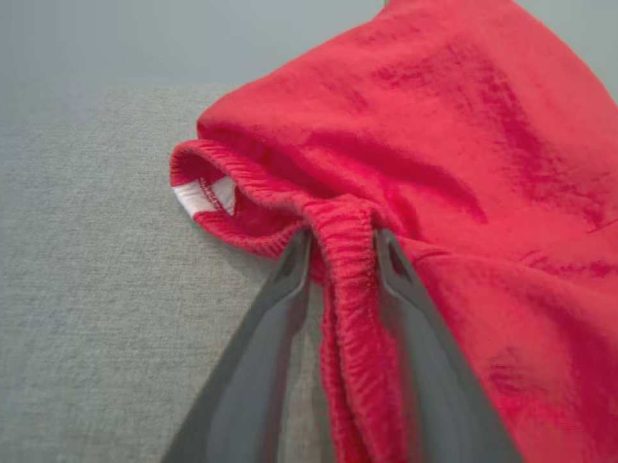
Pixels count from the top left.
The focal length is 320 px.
Operator: Depth of the garment at x=468, y=161 from the viewer? Give it in cm.
Robot: 11.2 cm.
Operator: Give me the direct distance from the point at x=219, y=194 to the point at x=234, y=210. Give it in cm.
Robot: 1.5 cm.
